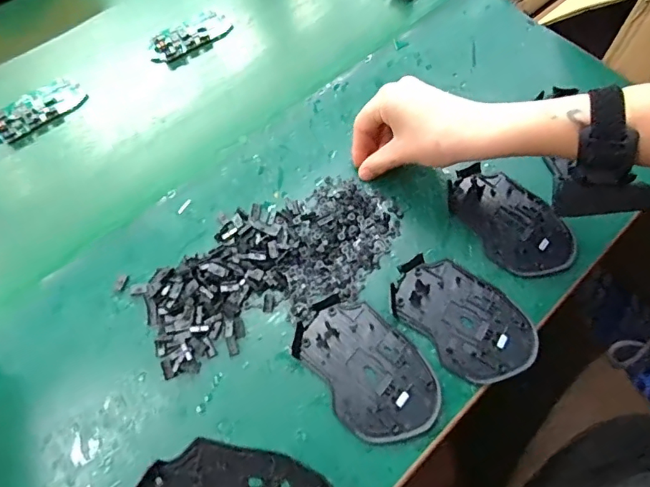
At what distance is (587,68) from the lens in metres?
0.47

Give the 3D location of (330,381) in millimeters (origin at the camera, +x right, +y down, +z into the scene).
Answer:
(5, 101, 375)

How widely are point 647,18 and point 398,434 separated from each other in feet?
1.45

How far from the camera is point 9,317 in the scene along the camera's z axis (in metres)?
0.41

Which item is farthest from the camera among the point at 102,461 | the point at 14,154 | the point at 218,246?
the point at 14,154

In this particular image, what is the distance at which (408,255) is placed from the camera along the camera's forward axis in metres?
0.41

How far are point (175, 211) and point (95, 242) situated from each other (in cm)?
7.2

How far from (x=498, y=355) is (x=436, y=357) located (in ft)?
0.15

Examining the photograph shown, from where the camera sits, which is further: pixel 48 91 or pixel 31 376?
pixel 48 91

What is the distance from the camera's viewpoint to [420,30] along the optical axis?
0.51 metres

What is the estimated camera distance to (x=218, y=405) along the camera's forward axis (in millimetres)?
375

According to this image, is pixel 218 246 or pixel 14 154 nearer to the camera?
pixel 218 246

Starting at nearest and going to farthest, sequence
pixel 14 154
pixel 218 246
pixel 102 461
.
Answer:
pixel 102 461 < pixel 218 246 < pixel 14 154

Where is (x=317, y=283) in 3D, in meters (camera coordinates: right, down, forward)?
(-0.005, 0.031, 0.402)

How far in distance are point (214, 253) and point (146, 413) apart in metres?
0.12

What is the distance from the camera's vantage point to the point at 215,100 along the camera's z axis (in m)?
0.50

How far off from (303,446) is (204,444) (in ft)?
0.30

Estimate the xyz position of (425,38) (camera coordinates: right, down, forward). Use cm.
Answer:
(11.2, -22.6, 50.5)

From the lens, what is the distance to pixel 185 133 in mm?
477

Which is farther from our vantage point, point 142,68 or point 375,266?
point 142,68

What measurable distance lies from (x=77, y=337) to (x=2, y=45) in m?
0.38

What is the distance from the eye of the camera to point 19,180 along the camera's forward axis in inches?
18.55

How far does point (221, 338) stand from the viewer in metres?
0.39
